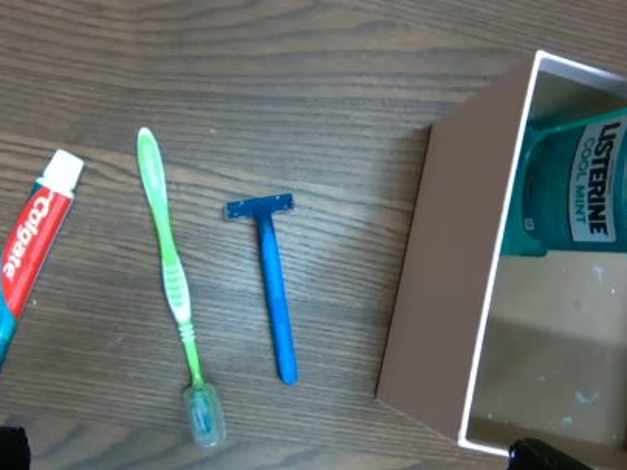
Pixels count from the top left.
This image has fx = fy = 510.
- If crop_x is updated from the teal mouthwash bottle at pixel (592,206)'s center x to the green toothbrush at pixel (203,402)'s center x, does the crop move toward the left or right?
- Left
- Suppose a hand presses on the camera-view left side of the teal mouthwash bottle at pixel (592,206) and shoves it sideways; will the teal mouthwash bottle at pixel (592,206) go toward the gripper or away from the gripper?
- Away from the gripper
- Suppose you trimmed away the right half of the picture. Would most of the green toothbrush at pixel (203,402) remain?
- Yes
